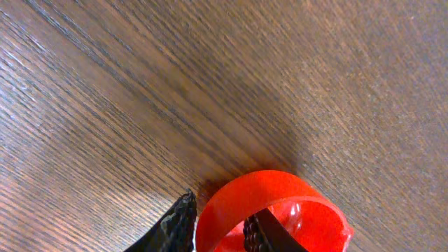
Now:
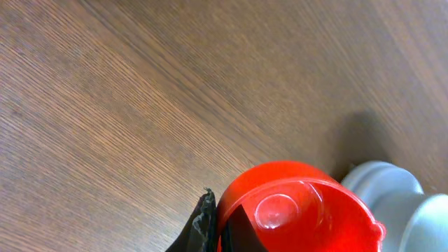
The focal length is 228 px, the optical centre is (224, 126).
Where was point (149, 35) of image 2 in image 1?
[153, 43]
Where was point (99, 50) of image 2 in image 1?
[35, 79]
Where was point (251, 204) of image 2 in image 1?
moved
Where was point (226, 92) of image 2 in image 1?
[309, 162]
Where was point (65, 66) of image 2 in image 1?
out of view
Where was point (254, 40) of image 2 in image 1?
[380, 52]
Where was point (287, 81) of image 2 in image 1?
[430, 136]
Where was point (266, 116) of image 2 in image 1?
[378, 205]
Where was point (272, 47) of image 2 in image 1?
[414, 66]
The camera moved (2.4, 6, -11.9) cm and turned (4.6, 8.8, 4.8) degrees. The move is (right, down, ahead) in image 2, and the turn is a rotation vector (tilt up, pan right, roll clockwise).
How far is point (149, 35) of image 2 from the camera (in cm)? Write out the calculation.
Same point in image 1: (153, 43)
Lens distortion: small
Corrected for the turn = (153, 43) rotated by (-4.6, -8.8, -4.8) degrees = (108, 66)
Shift in x = 108 − 149 = -41 px
Pixels from centre = 108 − 224 = -116 px
Depth = (focal length × move right − pixels from centre × move ahead) / shift = (228 × 2.4 − (-116) × (-11.9)) / (-41) = (547.2 − 1380.4) / (-41) = -833.2 / (-41) = 20.3 cm
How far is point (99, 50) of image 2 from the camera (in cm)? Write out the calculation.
Same point in image 1: (35, 79)
Lens distortion: small
Corrected for the turn = (35, 79) rotated by (-4.6, -8.8, -4.8) degrees = (-34, 112)
Shift in x = -34 − 99 = -133 px
Pixels from centre = -34 − 224 = -258 px
Depth = (focal length × move right − pixels from centre × move ahead) / shift = (228 × 2.4 − (-258) × (-11.9)) / (-133) = (547.2 − 3070.2) / (-133) = -2523 / (-133) = 19.0 cm
